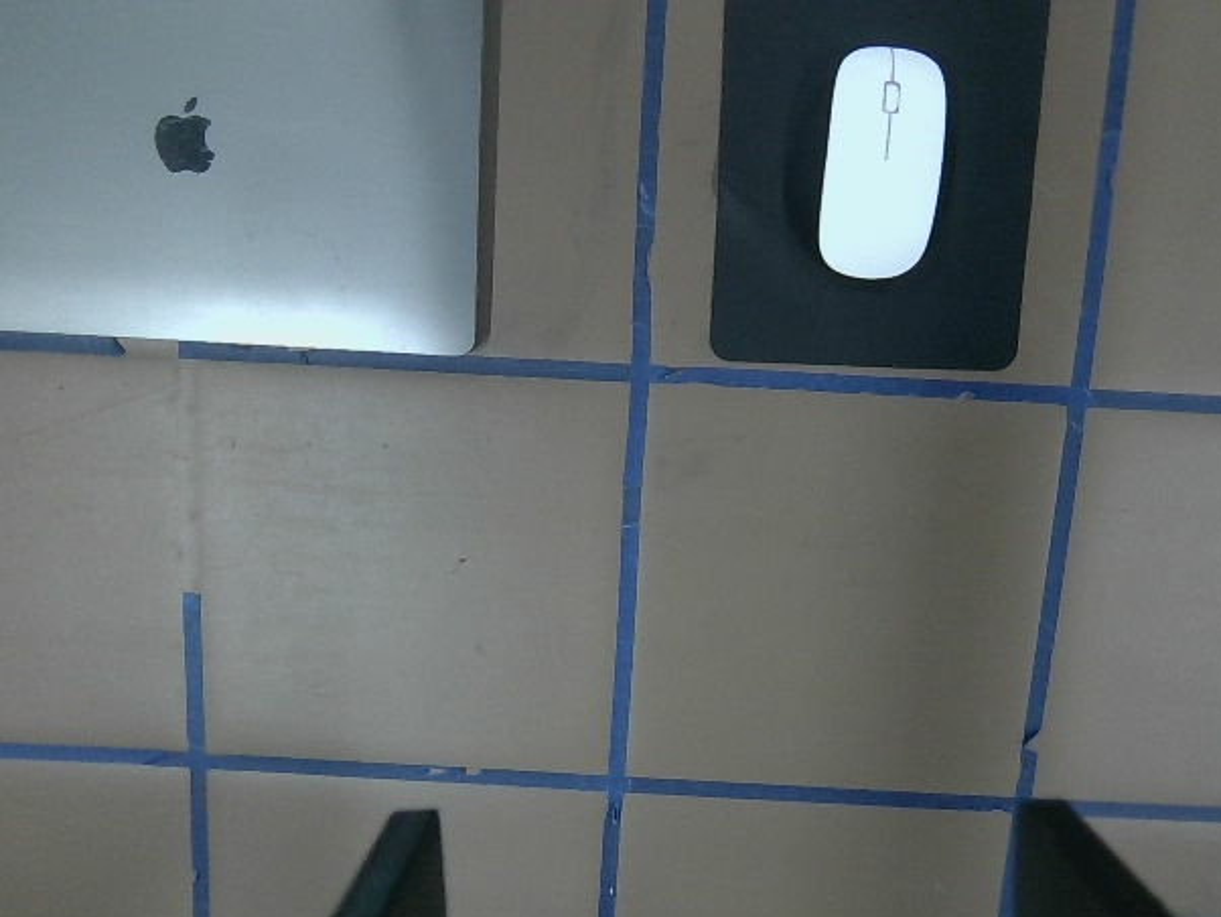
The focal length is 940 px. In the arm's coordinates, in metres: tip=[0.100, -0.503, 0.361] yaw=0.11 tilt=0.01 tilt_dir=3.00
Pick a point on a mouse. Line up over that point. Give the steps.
Mouse: at (885, 147)
Where the gripper would land: (683, 519)
Gap right in the picture ≈ 0.102 m
Gap up in the picture ≈ 0.190 m
Picture right, in the arm's axes = (cos(yaw), sin(yaw)) = (cos(0.11), sin(0.11)) = (0.994, 0.110)
Picture up, in the arm's axes = (-sin(yaw), cos(yaw)) = (-0.110, 0.994)
Move = gap right · picture right + gap up · picture up = 0.102 · (0.994, 0.110) + 0.190 · (-0.110, 0.994) = (0.080, 0.200) m
Target = tip + move = (0.100, -0.503) + (0.080, 0.200) = (0.180, -0.303) m
Length of the move = √(0.080² + 0.200²) = 0.215 m
Lined up before the move (within 0.02 m)? 0.215 ≥ 0.02, so no
